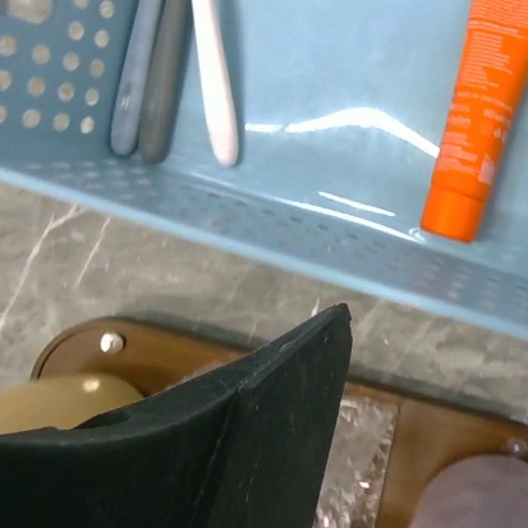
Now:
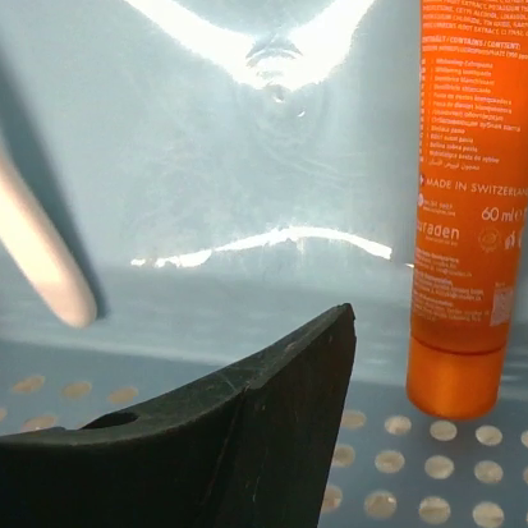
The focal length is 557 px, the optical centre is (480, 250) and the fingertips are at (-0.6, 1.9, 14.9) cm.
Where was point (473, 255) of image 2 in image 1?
[475, 134]
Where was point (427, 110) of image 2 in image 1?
[465, 56]
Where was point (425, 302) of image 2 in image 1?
[442, 161]
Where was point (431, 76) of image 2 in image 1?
[470, 39]
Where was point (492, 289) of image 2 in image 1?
[483, 158]
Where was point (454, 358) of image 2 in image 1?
[453, 195]
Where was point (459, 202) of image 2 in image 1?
[473, 104]
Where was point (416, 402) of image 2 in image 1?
[425, 227]
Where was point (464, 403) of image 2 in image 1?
[455, 227]
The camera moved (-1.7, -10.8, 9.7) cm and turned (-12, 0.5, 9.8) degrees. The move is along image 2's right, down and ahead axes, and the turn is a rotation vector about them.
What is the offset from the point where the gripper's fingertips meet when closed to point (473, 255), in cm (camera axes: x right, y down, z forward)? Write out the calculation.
In image 1: (475, 134)
Lens distortion: small
Corrected for the turn = (475, 134) rotated by (12, -0.5, -9.8) degrees = (438, 9)
Parallax in y = 9 - 255 = -246 px
Pixels from centre = 9 - 250 = -241 px
Depth = (focal length * move down - pixels from centre * move ahead) / parallax = (557 * (-10.8) - (-241) * 9.7) / (-246) = (-6015.6 - (-2337.7)) / (-246) = -3677.9 / (-246) = 15.0 cm
Right of the camera = (x - centre x) * depth / focal length = (473 - 480) * 15.0 / 557 = -0.2 cm
Down from the camera = (y - centre y) * depth / focal length = (255 - 250) * 15.0 / 557 = 0.1 cm
From the fingertips = (right, down, depth) - fingertips = (-0.2, 0.1, 15.0) - (-0.6, 1.9, 14.9) = (0.4, -1.8, 0.1) cm
Between the fingers? maybe
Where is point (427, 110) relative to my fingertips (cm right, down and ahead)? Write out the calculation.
In image 1: (465, 56)
Lens distortion: small
Corrected for the turn = (465, 56) rotated by (12, -0.5, -9.8) degrees = (411, -80)
Parallax in y = -80 - 110 = -190 px
Pixels from centre = -80 - 250 = -330 px
Depth = (focal length * move down - pixels from centre * move ahead) / parallax = (557 * (-10.8) - (-330) * 9.7) / (-190) = (-6015.6 - (-3201)) / (-190) = -2814.6 / (-190) = 14.8 cm
Right of the camera = (x - centre x) * depth / focal length = (427 - 480) * 14.8 / 557 = -1.4 cm
Down from the camera = (y - centre y) * depth / focal length = (110 - 250) * 14.8 / 557 = -3.7 cm
From the fingertips = (right, down, depth) - fingertips = (-1.4, -3.7, 14.8) - (-0.6, 1.9, 14.9) = (-0.8, -5.6, -0.1) cm
Between the fingers? no
